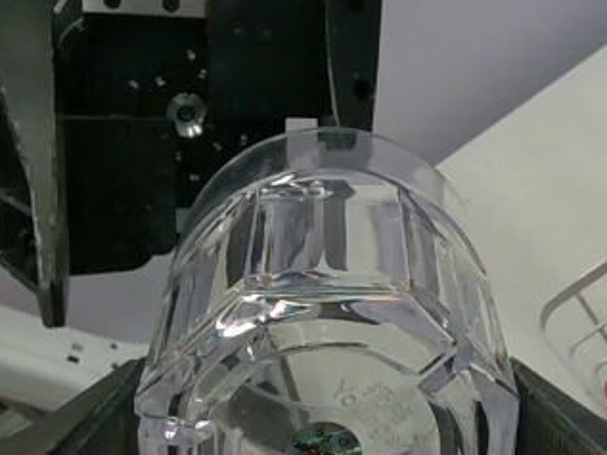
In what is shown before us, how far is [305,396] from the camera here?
12.4 centimetres

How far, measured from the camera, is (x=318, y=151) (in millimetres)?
168

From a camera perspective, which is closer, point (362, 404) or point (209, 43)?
point (362, 404)

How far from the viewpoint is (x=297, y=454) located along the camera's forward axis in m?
0.13

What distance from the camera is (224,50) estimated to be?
0.810 ft

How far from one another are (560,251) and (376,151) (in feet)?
1.65

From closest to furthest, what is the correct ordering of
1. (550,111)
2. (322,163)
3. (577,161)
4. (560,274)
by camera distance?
(322,163) → (560,274) → (577,161) → (550,111)

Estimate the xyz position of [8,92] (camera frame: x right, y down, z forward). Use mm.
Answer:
(-86, -39, 224)

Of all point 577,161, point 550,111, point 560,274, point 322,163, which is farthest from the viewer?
point 550,111

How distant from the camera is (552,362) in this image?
561 mm

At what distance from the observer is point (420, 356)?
119mm

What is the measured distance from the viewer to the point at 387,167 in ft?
0.55

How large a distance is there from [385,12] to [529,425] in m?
0.69

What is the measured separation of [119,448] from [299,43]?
0.582 feet

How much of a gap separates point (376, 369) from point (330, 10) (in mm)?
168

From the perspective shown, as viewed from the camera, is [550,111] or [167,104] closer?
[167,104]

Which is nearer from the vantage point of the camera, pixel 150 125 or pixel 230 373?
pixel 230 373

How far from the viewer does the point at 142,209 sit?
255mm

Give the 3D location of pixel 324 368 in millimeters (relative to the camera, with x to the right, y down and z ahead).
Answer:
(3, 23, 122)

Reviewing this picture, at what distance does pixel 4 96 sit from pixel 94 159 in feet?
0.11

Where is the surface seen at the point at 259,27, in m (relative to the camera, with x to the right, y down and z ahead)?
(-0.014, -0.066, 0.251)

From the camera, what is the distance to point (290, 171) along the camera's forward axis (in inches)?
6.33
